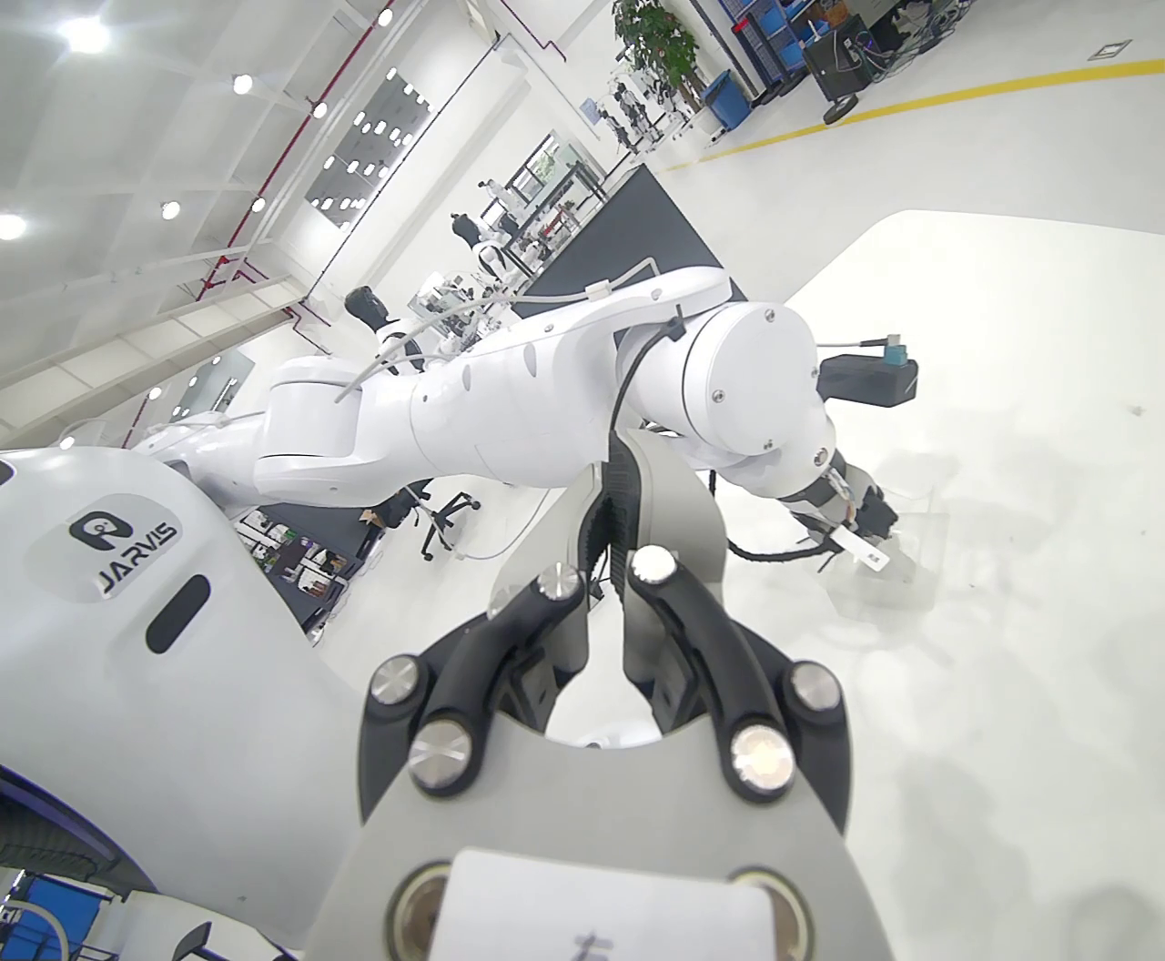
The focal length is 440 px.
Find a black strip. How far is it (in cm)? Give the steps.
Position in the image: (192, 595)
Edges: (149, 648), (206, 578)
Size in the image = √((206 - 149)² + (648 - 578)²) = 90 px
Physical size ≈ 6.2 cm
Distance from the camera = focal length × physical size / size in the image = 440 × 6.2 / 90 = 30.3 cm
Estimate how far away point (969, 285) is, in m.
0.504
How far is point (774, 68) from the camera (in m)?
4.189
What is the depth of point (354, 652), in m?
2.956
